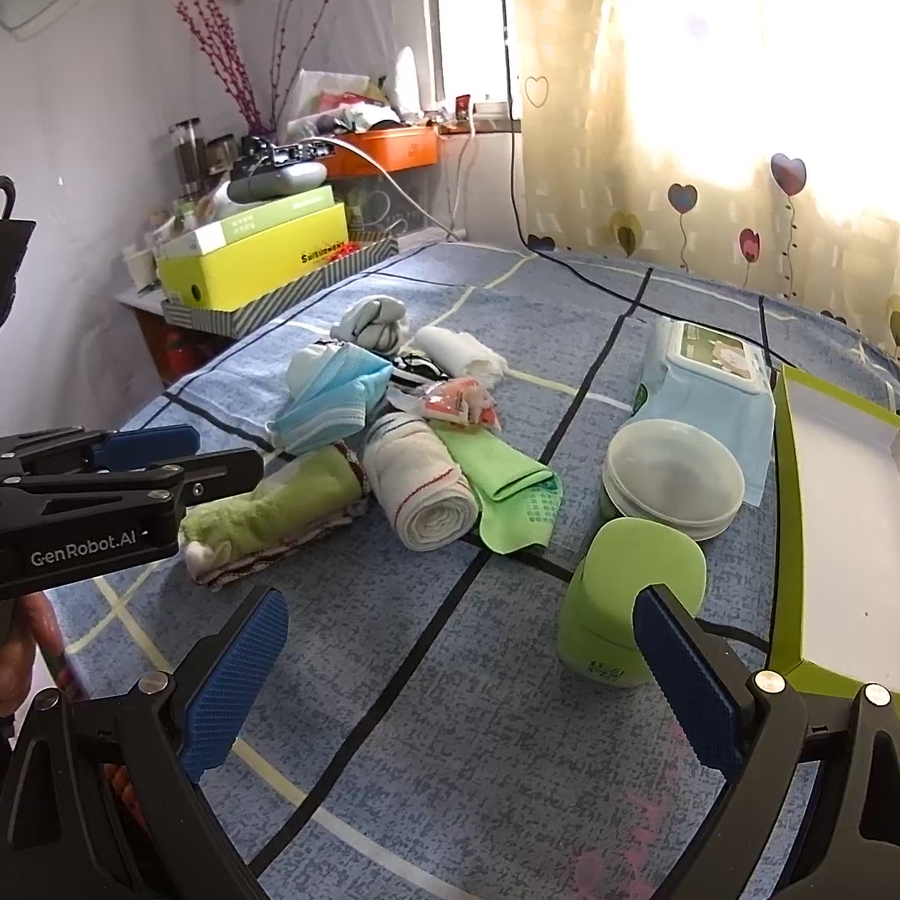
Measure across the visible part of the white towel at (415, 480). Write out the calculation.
True size ≈ 4.2 cm
Opposite edges: (379, 501), (452, 460)
Apparent size = √((452 - 379)² + (501 - 460)²) = 84 px
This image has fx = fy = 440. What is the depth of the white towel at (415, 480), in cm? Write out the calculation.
Distance from the camera = focal length × true size / apparent size = 440 × 4.2 / 84 = 22.0 cm
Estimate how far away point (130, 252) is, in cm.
75.1
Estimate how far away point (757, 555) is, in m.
0.21
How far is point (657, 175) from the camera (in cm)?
46.8
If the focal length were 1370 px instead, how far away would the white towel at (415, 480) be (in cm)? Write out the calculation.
Distance from the camera = focal length × true size / apparent size = 1370 × 4.2 / 84 = 68.5 cm
